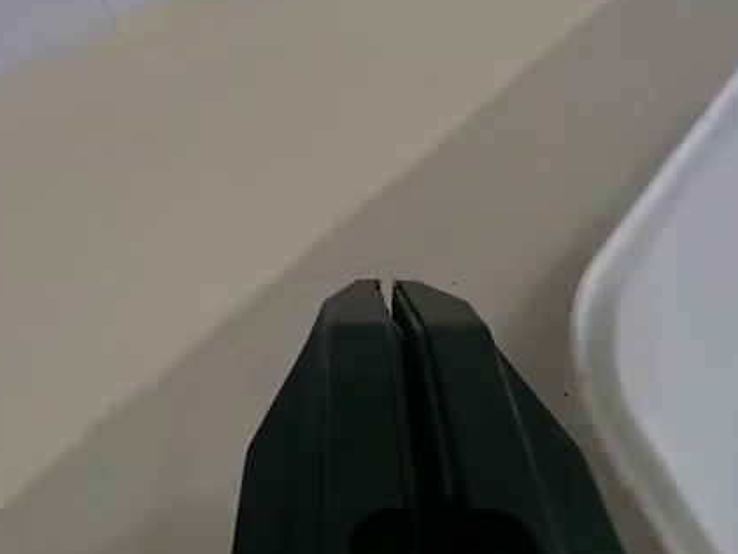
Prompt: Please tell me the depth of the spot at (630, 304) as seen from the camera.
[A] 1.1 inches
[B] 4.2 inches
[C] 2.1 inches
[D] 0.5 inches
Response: [B] 4.2 inches

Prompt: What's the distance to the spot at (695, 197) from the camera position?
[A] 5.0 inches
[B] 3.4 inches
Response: [A] 5.0 inches

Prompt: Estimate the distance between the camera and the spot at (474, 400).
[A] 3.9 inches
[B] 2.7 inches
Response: [B] 2.7 inches

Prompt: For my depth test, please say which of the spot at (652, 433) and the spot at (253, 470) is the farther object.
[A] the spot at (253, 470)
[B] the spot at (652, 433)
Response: [B] the spot at (652, 433)

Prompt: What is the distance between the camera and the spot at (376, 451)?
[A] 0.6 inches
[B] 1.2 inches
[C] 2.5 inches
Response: [C] 2.5 inches

